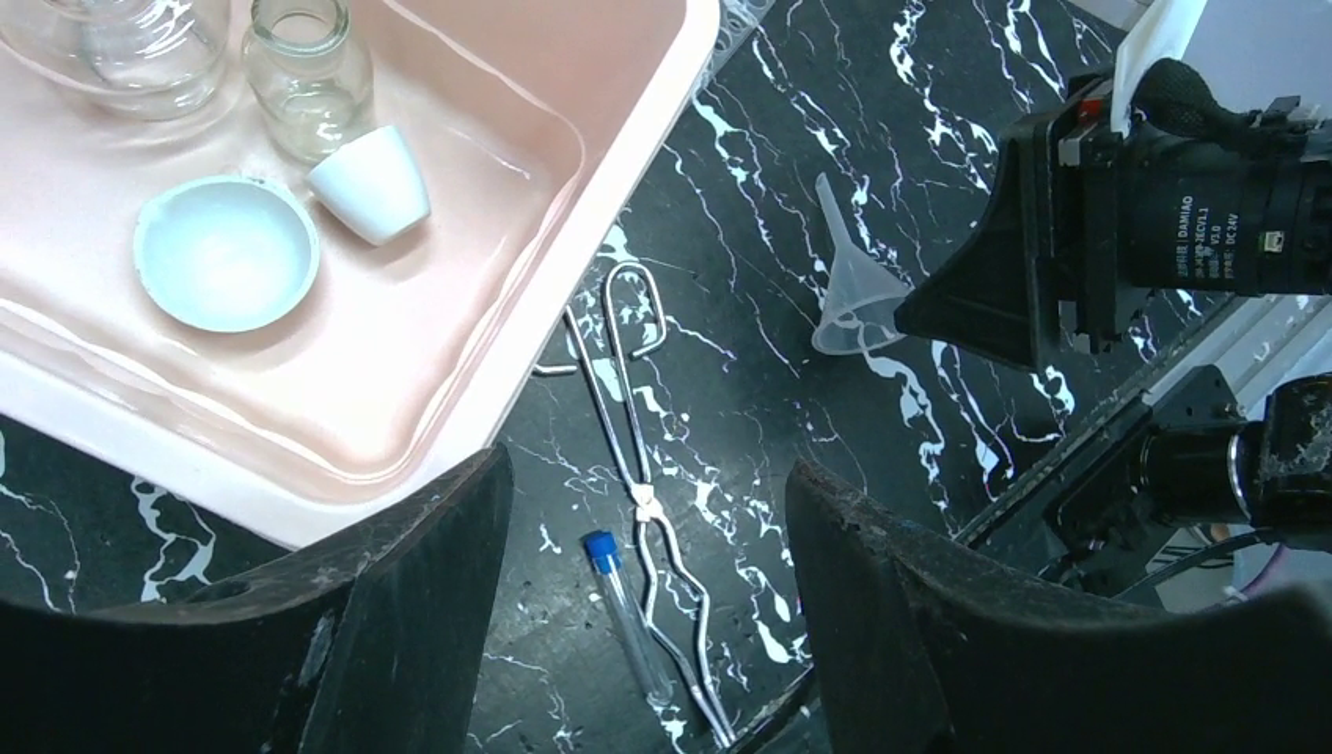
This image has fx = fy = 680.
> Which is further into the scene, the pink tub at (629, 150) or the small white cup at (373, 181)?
The small white cup.
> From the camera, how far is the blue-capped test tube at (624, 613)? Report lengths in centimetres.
31.6 centimetres.
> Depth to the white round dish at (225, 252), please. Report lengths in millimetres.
275 millimetres.
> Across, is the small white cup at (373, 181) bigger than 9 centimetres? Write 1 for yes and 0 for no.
0
